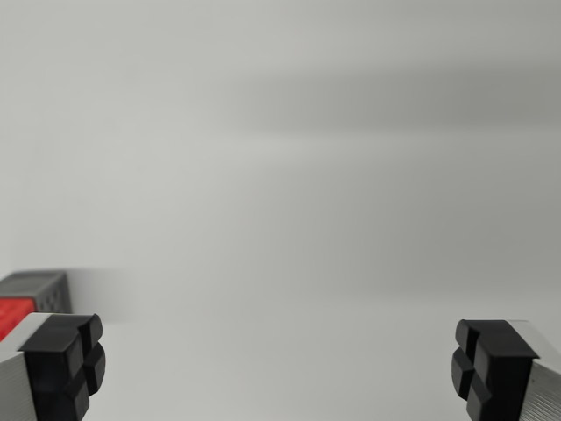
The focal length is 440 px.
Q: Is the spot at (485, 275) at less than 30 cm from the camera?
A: No
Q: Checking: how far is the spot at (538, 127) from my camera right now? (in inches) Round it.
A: 15 in
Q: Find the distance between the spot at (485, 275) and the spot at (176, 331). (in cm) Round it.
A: 30 cm
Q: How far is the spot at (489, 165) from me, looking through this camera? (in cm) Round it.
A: 40 cm
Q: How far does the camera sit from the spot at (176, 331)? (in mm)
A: 437 mm
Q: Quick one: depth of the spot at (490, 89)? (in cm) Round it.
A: 38 cm
